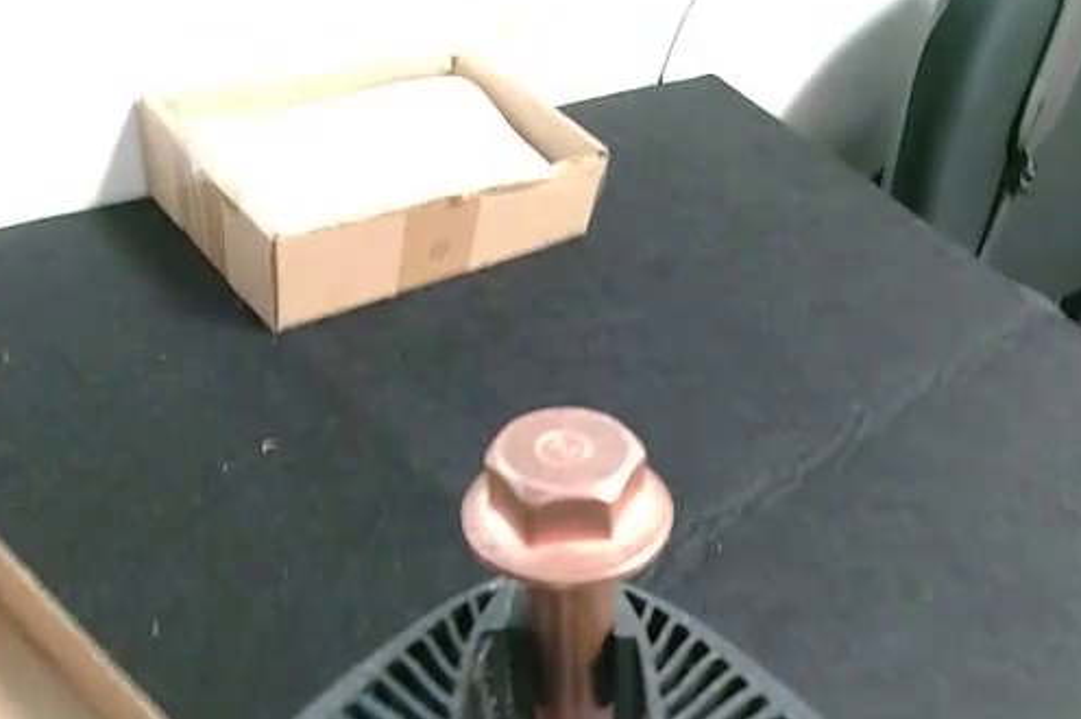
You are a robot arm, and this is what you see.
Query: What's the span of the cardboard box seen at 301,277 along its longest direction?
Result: Roughly 24.1 centimeters.
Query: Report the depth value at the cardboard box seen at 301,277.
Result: Roughly 47.6 centimeters.
